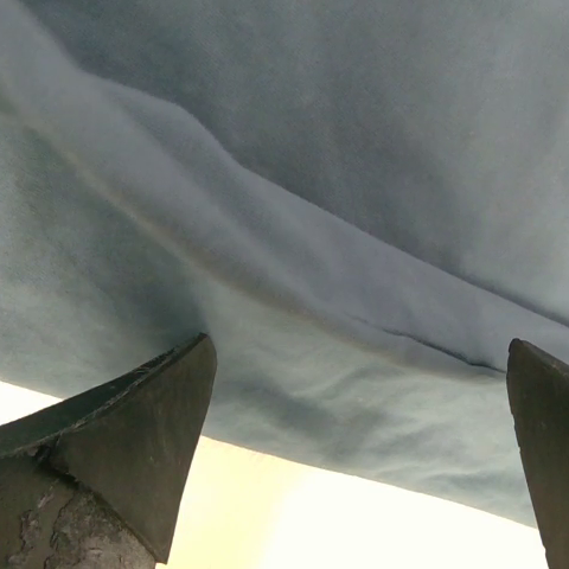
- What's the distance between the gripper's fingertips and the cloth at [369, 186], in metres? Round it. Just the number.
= 0.05
